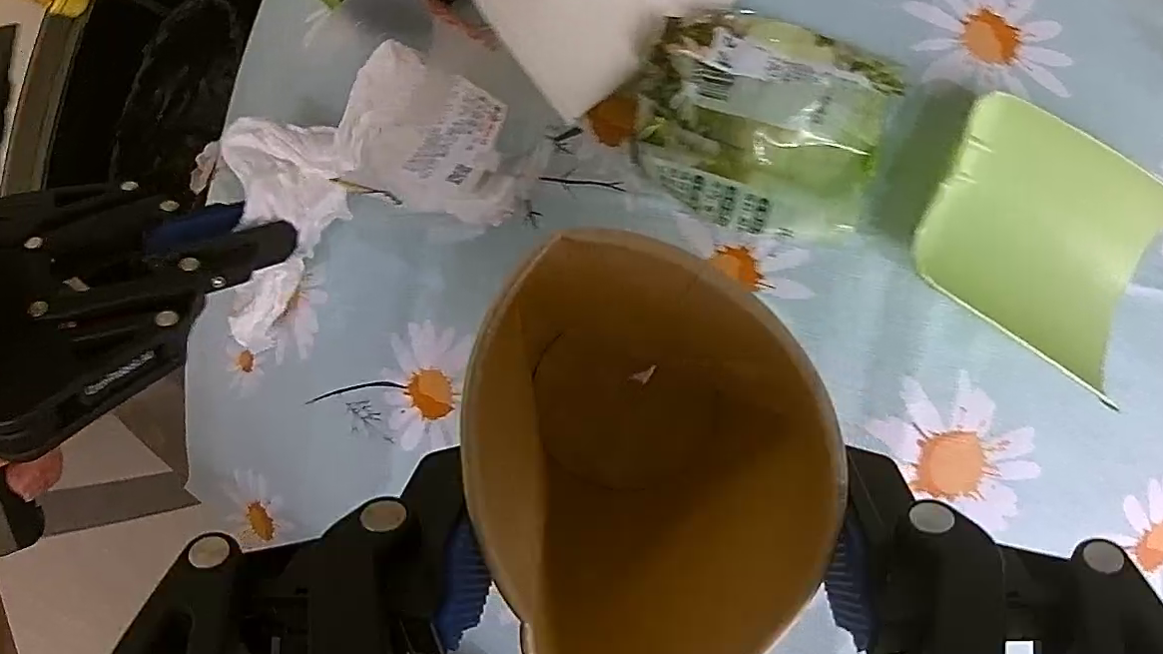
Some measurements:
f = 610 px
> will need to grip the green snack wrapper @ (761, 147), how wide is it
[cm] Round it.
Probably around 8 centimetres.
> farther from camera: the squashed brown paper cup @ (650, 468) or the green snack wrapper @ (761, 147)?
The more distant is the green snack wrapper.
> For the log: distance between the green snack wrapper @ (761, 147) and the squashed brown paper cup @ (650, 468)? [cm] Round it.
11 centimetres
